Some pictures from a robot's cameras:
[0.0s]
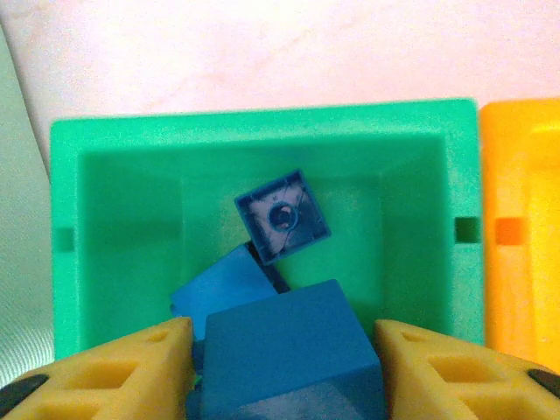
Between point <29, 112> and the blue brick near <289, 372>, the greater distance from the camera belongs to point <29, 112>.
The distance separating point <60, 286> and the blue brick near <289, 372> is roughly 2.8 inches.
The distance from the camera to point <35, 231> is 6.1 inches.
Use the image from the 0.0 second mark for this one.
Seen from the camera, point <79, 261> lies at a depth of 3.9 inches.
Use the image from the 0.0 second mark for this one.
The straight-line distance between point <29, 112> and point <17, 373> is 5.1 inches.
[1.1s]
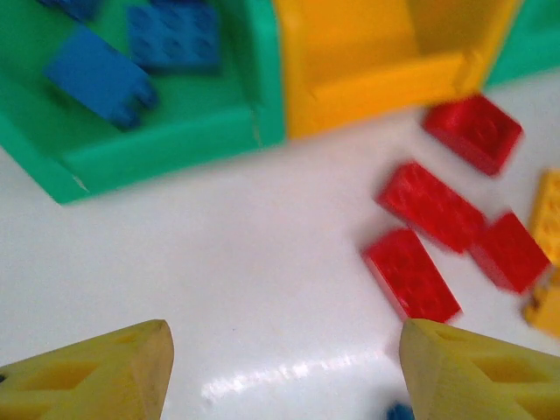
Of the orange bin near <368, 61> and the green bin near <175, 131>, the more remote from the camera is the orange bin.
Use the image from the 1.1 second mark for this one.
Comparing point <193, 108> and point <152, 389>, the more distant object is point <193, 108>.
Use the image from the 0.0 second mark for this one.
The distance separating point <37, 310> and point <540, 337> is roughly 8.9 inches.
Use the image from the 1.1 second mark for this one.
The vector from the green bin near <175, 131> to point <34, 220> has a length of 4.2 inches.
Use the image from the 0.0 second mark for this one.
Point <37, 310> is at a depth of 5.8 inches.
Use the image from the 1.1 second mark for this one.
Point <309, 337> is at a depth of 8.7 inches.
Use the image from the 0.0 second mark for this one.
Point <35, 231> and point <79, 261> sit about 3.1 inches from each other.
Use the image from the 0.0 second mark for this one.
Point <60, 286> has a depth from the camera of 3.8 inches.
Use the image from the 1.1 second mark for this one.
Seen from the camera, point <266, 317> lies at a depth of 8.5 inches.
